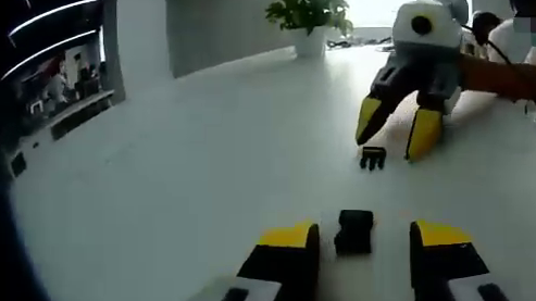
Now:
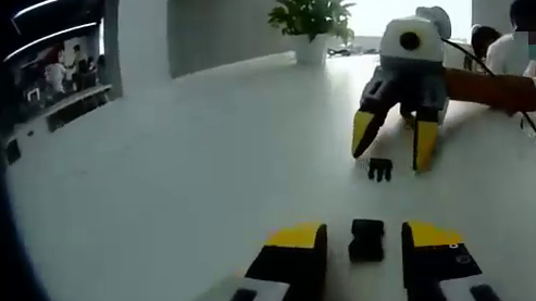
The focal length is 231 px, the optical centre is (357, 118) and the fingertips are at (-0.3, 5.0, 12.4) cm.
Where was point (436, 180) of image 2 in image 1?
[440, 172]
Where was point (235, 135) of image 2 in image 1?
[232, 130]
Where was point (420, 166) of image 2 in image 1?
[412, 155]
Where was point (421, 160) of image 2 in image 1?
[415, 149]
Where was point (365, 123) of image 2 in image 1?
[371, 110]
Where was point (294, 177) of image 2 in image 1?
[291, 171]
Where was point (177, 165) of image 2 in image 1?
[175, 163]
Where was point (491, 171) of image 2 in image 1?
[497, 160]
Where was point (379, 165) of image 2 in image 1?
[373, 154]
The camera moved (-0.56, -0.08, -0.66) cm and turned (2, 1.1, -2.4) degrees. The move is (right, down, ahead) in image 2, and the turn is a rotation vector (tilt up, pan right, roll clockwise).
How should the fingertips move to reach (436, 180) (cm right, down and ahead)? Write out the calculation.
Same point in image 1: (440, 172)
Lens distortion: small
Corrected for the turn = (440, 172) rotated by (-2, -1.1, 2.4) degrees = (433, 184)
Disparity in y = 184 - 180 = 4 px, too small to triangulate
Depth ≈ 18.4 cm
Right of the camera ≈ 6.8 cm
Down from the camera ≈ 5.4 cm
From the fingertips = (right, down, depth) - fingertips = (6.8, 5.4, 18.4) - (-0.3, 5.0, 12.4) = (7.1, 0.4, 6.0) cm
Between the fingers? no
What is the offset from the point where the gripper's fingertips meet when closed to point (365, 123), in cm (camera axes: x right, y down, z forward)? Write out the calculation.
Same point in image 1: (371, 110)
Lens distortion: small
Corrected for the turn = (371, 110) rotated by (-2, -1.1, 2.4) degrees = (367, 119)
Disparity in y = 119 - 123 = -4 px, too small to triangulate
Depth ≈ 22.6 cm
Right of the camera = (x - centre x) × depth / focal length = (365 - 357) × 22.6 / 231 = 0.8 cm
Down from the camera = (y - centre y) × depth / focal length = (123 - 118) × 22.6 / 231 = 0.5 cm
From the fingertips = (right, down, depth) - fingertips = (0.8, 0.5, 22.6) - (-0.3, 5.0, 12.4) = (1.1, -4.5, 10.2) cm
Between the fingers? no
